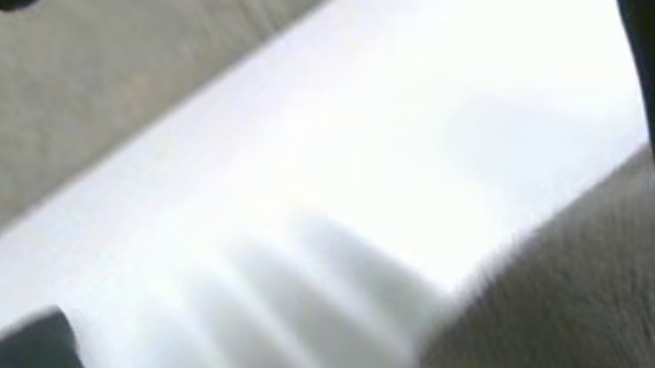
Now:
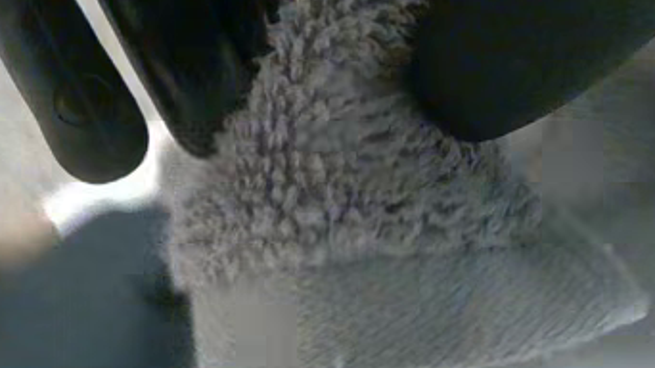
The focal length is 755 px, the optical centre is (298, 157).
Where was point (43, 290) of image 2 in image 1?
out of view
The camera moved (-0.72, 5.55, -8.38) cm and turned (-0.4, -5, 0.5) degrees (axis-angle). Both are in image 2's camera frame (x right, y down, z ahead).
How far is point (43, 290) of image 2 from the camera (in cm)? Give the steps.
In image 1: out of view, so can't triangulate
Depth by eye ≈ 27.8 cm
